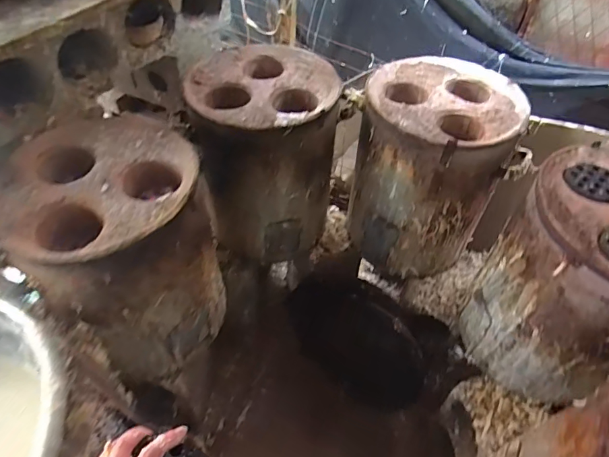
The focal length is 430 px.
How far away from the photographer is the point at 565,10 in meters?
1.470

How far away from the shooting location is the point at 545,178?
2.664 feet

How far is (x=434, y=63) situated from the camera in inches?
43.34

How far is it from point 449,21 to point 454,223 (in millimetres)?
865

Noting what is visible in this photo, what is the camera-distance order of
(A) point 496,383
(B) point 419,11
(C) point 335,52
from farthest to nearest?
(C) point 335,52, (B) point 419,11, (A) point 496,383

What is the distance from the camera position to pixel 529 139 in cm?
103.5

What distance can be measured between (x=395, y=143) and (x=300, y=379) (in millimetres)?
789

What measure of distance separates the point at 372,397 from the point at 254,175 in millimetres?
770

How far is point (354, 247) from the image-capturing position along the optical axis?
127.1 cm

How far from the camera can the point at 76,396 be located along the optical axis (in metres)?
0.794

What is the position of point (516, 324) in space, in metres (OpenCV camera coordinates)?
(0.446, 0.202, 0.895)

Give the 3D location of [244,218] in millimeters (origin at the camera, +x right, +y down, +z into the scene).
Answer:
(-159, -26, 1124)

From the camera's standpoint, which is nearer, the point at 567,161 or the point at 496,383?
the point at 567,161

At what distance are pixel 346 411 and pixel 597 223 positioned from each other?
866 millimetres

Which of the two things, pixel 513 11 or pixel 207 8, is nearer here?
pixel 207 8

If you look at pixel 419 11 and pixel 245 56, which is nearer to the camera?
pixel 245 56

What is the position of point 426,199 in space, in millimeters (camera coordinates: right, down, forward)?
(284, -67, 996)

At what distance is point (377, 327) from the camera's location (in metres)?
1.299

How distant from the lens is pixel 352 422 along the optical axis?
127.3 cm

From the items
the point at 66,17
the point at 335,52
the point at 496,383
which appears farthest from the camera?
the point at 335,52

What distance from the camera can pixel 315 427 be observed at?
1.276m

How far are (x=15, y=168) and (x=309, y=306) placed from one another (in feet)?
2.739

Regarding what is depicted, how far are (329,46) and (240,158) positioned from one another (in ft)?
3.382
